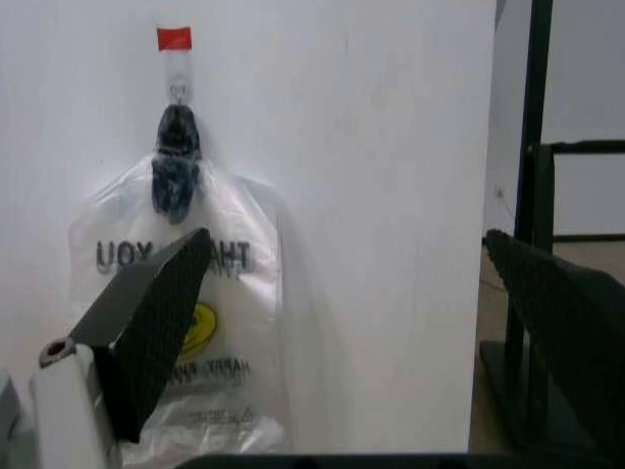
Q1. Tell me the distance from the viewpoint to the spot at pixel x=217, y=141.
A1. roughly 52.2 cm

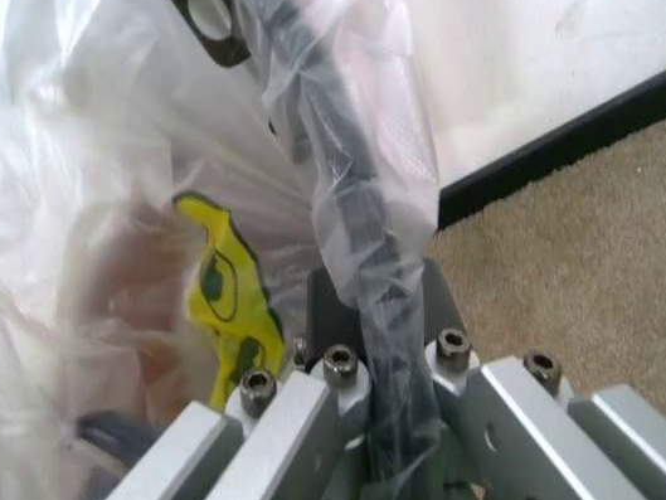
Q2. Tell me the distance from the viewpoint to the spot at pixel x=412, y=375.
A2. roughly 9.1 cm

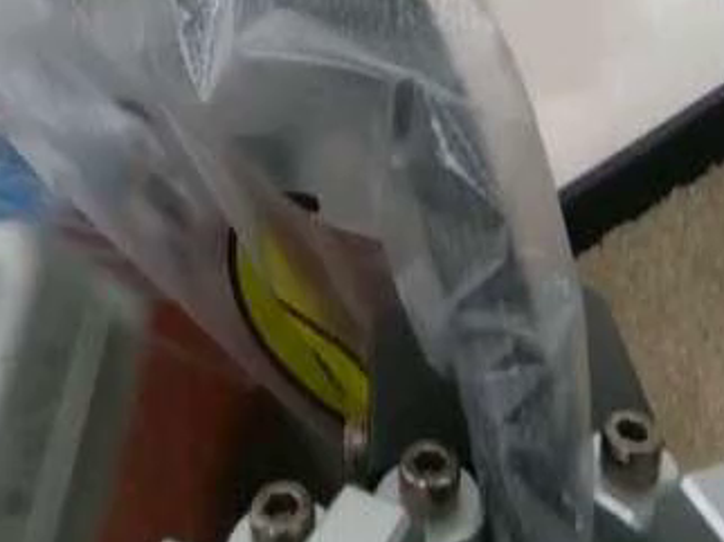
Q3. Tell me the distance from the viewpoint to the spot at pixel x=671, y=390.
A3. roughly 47.7 cm

